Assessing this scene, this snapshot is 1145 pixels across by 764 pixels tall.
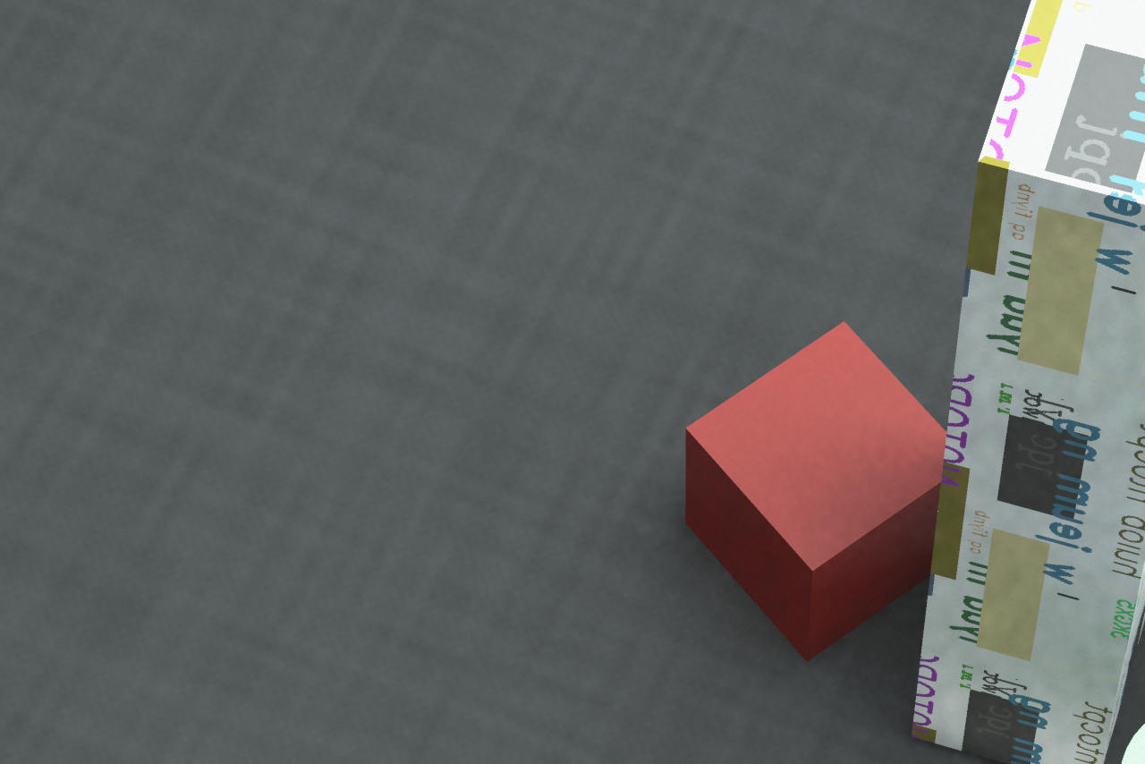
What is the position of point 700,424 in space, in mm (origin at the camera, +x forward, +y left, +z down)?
(794, -25, 8)

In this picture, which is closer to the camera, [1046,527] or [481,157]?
[1046,527]

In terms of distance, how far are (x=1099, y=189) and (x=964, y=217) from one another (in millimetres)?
241

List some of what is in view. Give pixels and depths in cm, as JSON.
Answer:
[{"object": "block", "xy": [818, 489], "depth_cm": 78.6}]

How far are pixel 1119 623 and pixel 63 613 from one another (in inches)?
8.48

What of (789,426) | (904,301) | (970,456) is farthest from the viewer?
(904,301)

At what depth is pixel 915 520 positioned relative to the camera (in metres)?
0.792

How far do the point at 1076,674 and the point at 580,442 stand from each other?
0.420 ft

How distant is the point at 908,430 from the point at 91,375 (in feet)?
0.563

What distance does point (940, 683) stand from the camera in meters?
0.777

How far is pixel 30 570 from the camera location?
82.5 centimetres

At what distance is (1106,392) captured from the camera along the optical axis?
0.668m

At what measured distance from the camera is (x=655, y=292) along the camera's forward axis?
854 mm

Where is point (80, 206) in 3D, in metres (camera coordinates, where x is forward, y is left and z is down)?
(0.867, 0.103, -0.037)

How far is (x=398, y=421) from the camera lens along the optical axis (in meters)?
0.840

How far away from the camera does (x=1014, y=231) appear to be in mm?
637

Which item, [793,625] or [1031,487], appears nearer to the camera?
[1031,487]

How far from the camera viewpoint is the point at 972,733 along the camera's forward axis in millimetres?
790
